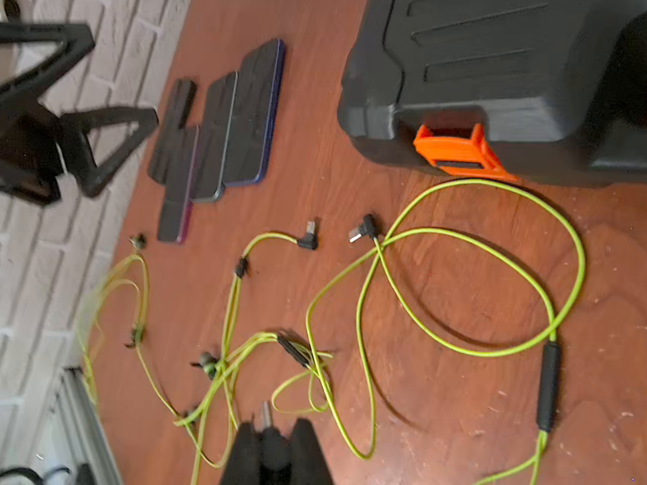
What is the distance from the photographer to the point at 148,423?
1.490ft

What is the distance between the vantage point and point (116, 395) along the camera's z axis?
0.53 meters

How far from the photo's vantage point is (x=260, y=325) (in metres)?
0.35

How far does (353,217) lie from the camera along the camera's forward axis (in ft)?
0.99

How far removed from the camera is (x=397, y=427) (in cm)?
25.1

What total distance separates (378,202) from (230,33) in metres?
0.35

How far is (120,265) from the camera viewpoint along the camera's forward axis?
603 mm

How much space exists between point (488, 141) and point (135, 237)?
0.51 m

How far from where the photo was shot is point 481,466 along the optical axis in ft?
0.72

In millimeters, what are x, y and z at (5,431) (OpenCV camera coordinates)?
(-531, 294, 640)

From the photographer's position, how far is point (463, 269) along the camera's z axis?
241 mm

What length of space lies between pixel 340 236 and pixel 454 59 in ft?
0.50

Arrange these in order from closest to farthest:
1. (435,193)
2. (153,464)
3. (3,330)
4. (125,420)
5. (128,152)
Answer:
(435,193) → (128,152) → (153,464) → (125,420) → (3,330)

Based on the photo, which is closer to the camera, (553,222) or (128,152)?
(553,222)

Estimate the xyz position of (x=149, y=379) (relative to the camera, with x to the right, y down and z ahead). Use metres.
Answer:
(-0.208, 0.150, 0.471)

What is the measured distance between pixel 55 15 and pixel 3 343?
489mm

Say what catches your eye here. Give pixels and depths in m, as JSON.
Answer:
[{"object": "flat black phones", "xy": [252, 123], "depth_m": 0.405}]

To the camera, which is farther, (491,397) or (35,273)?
(35,273)
